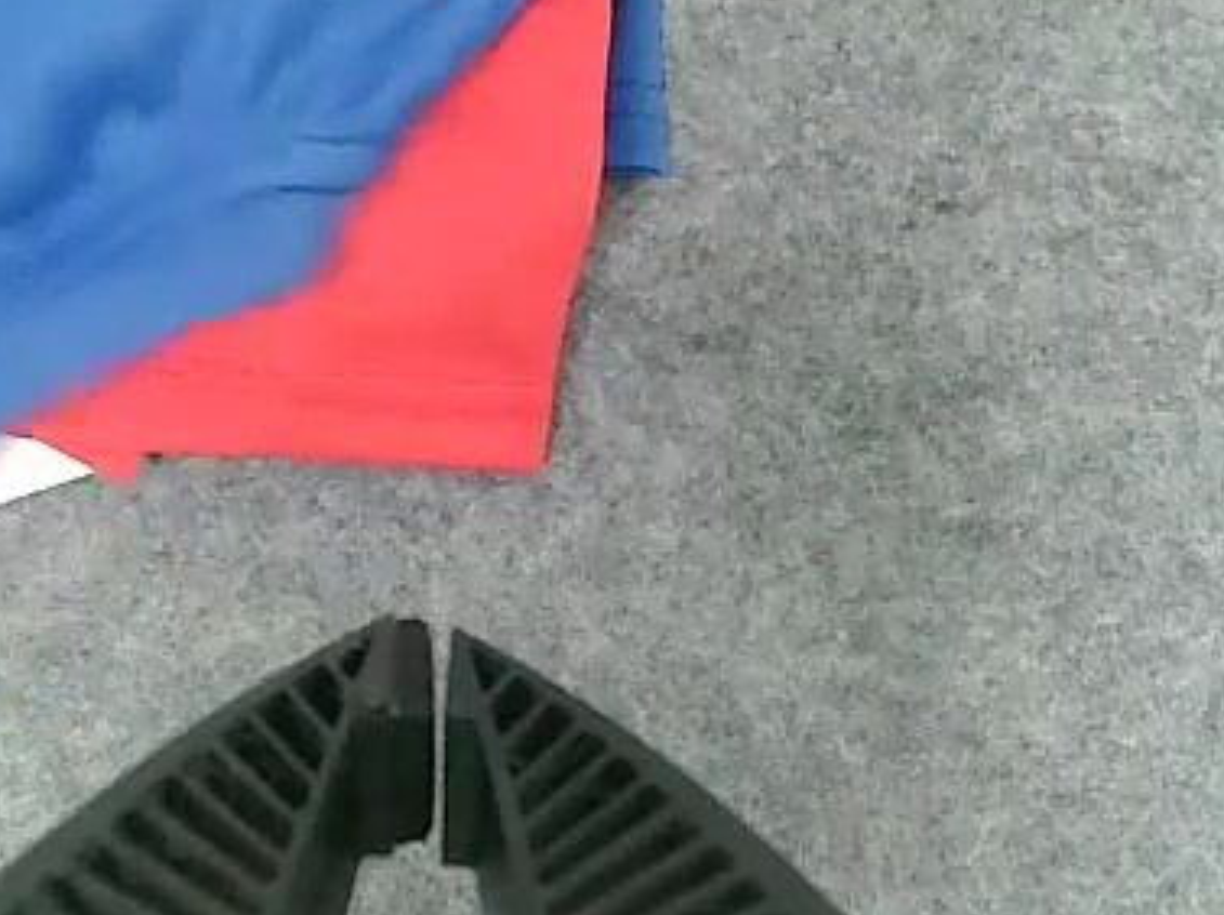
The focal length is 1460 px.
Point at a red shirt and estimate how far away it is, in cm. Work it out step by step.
Pixel: (433, 280)
Endpoints: (345, 224), (548, 452)
Apparent size = sqrt((548 - 345)^2 + (452 - 224)^2) = 305 px
Real size: about 5.3 cm
Distance from the camera = focal length * real size / apparent size = 1460 * 5.3 / 305 = 25.4 cm
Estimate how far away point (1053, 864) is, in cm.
25.8
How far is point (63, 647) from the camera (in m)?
0.25
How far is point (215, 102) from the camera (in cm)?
24.0
